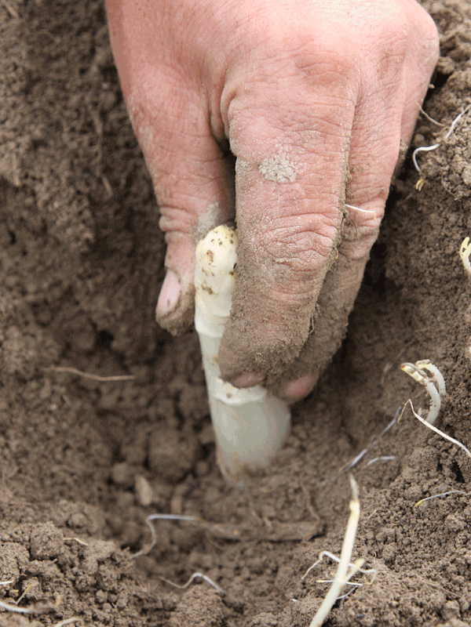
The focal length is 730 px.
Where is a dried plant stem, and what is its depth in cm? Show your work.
Location: (90, 376)
Edge pixels: (45, 368), (135, 378)
Apparent size = √((135 - 45)² + (378 - 368)²) = 91 px
True size ≈ 2.9 cm
Depth = focal length × true size / apparent size = 730 × 2.9 / 91 = 23.3 cm
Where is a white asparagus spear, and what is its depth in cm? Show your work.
Location: (232, 404)
Edge pixels: (206, 235), (242, 487)
Apparent size = √((242 - 206)² + (487 - 235)²) = 255 px
True size ≈ 7.2 cm
Depth = focal length × true size / apparent size = 730 × 7.2 / 255 = 20.6 cm
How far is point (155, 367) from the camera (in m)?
0.256
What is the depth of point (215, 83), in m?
0.177
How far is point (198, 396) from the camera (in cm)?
24.4
